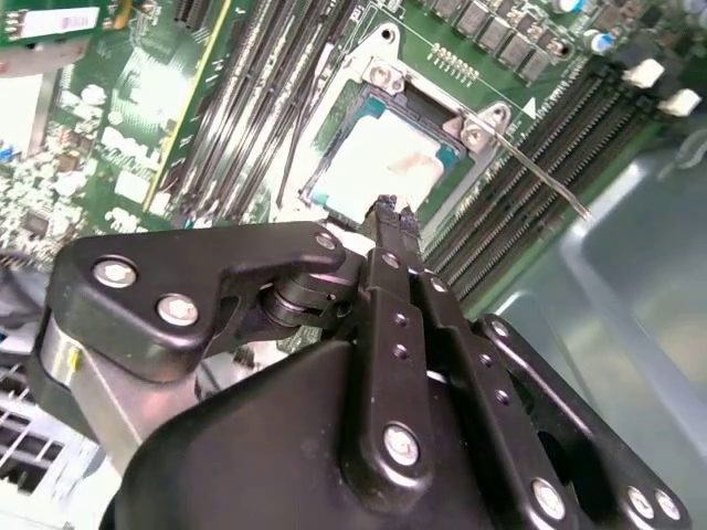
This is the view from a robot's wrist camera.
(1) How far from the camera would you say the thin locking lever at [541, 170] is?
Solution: Around 0.191 metres.
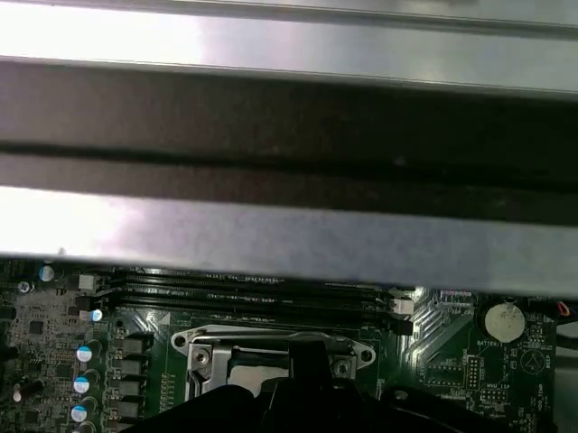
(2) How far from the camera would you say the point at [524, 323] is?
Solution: Around 0.177 metres.
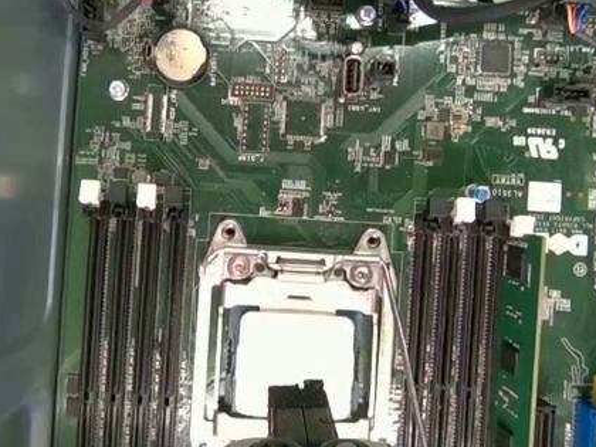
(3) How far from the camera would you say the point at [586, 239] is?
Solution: Around 0.226 metres.
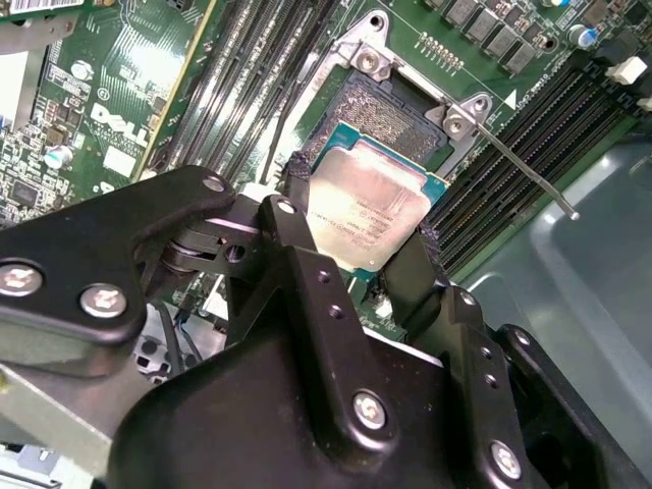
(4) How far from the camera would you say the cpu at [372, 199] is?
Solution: Around 0.140 metres.
